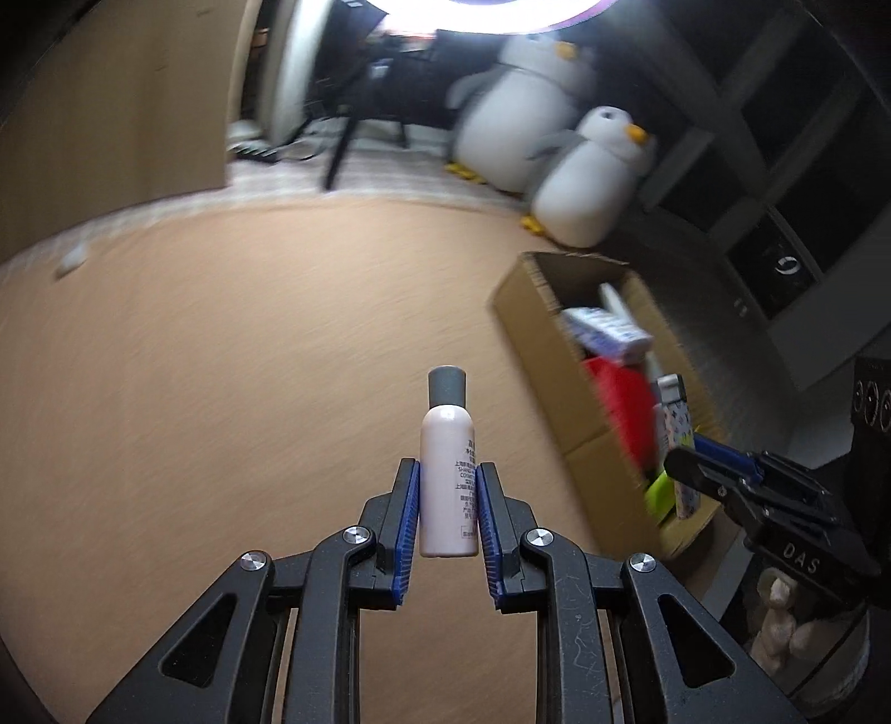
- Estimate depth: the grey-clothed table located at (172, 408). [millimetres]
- grey-clothed table not found
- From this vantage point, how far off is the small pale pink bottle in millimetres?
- 111 mm
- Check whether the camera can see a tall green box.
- no
